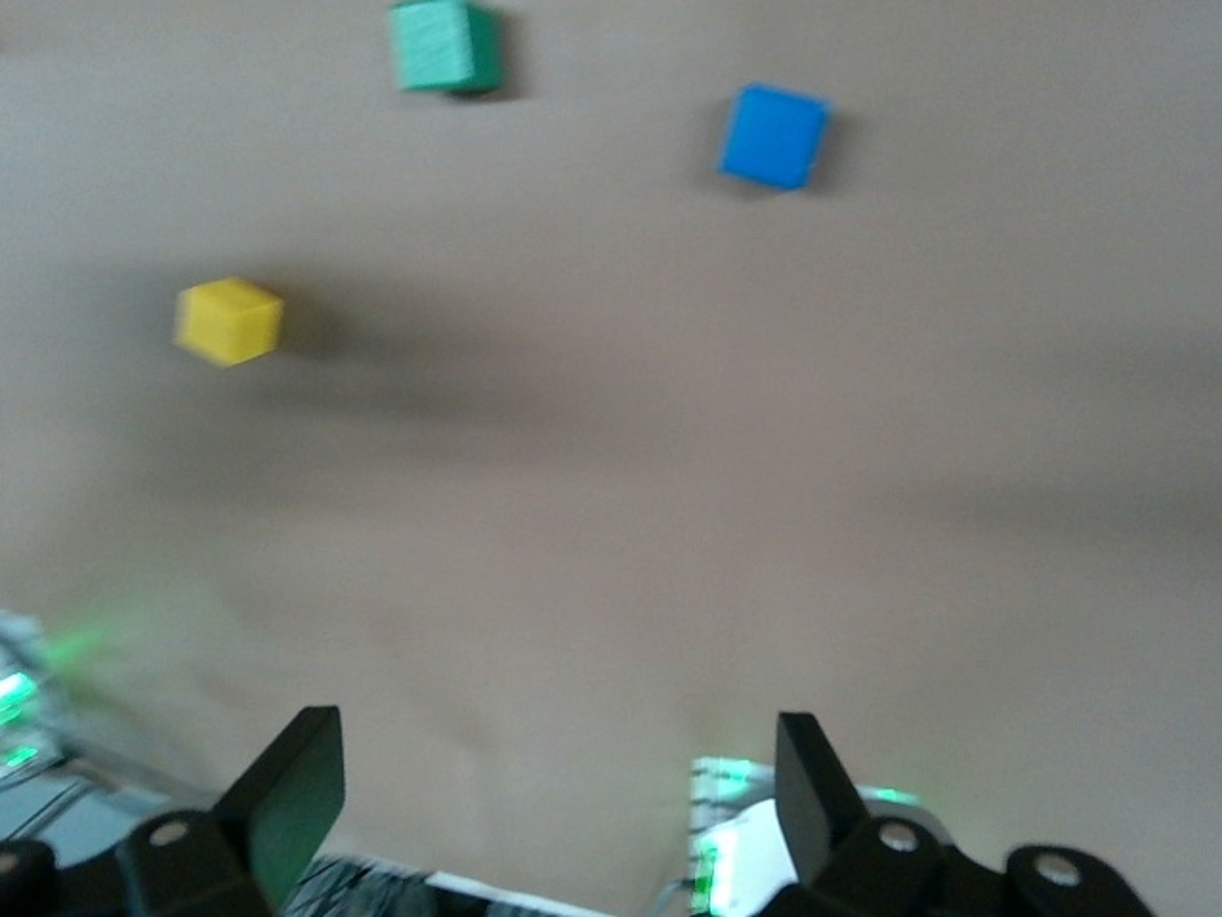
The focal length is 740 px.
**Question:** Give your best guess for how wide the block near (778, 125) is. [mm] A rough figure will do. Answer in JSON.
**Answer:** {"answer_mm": 53}

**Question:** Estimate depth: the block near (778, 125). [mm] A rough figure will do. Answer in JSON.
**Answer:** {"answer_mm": 429}

